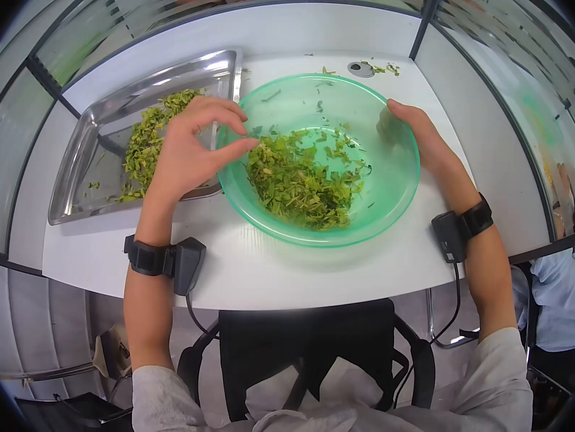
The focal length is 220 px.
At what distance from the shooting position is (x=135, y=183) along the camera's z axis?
1.049ft

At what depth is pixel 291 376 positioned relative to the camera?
14.65 inches

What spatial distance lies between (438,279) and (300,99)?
35.7 cm

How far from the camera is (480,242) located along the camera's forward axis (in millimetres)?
204

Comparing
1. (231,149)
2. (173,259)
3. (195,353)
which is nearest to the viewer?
(231,149)

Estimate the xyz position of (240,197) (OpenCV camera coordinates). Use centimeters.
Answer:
(-4.7, -1.9, 21.7)

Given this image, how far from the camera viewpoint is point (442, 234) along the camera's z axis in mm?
238

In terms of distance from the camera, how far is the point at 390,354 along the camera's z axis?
0.39 metres

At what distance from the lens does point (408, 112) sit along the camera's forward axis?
0.708 feet

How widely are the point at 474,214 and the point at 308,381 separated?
1.371 feet

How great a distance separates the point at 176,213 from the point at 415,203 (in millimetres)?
345

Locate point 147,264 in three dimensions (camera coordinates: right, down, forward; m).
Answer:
(-0.155, 0.055, 0.205)

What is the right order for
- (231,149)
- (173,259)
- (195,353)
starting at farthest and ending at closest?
1. (195,353)
2. (173,259)
3. (231,149)

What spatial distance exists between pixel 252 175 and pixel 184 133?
0.11 m

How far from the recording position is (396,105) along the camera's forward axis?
222mm

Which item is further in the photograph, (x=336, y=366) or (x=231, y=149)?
(x=336, y=366)

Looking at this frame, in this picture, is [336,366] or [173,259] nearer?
[173,259]

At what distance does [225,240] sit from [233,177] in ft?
0.28

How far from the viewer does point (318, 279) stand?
256 millimetres

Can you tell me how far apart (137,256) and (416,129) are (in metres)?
0.35

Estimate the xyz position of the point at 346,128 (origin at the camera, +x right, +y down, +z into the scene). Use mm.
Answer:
(90, -133, 308)

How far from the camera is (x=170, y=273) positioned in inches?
9.02
